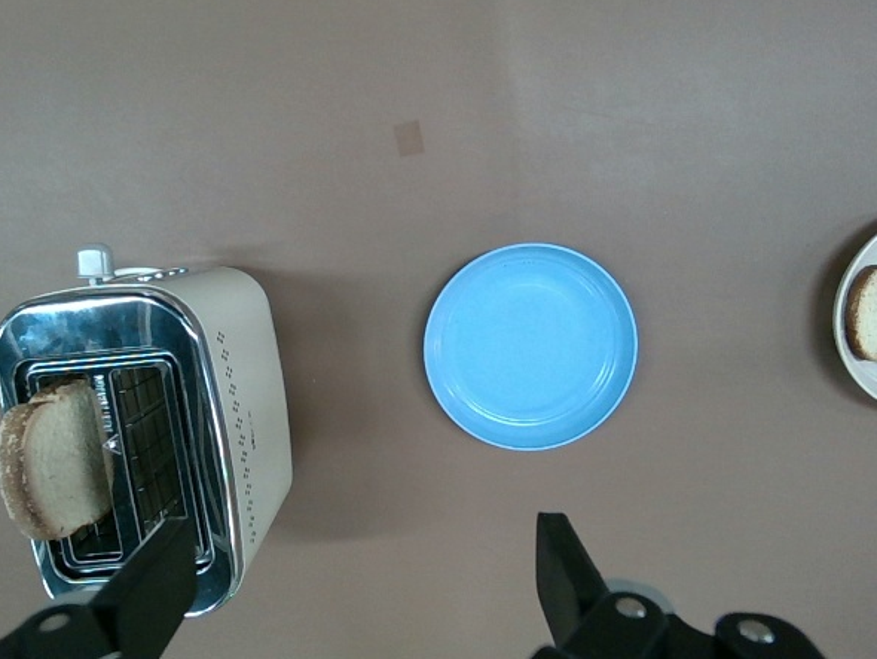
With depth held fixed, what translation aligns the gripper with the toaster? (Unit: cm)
left: 14.5, then up: 1.7
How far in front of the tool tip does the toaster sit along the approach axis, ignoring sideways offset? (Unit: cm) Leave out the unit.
22.2
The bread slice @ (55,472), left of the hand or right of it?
left
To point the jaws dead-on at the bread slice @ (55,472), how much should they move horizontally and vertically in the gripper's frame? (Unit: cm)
left: 22.1, then down: 6.4
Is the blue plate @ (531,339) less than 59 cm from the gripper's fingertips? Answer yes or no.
Yes
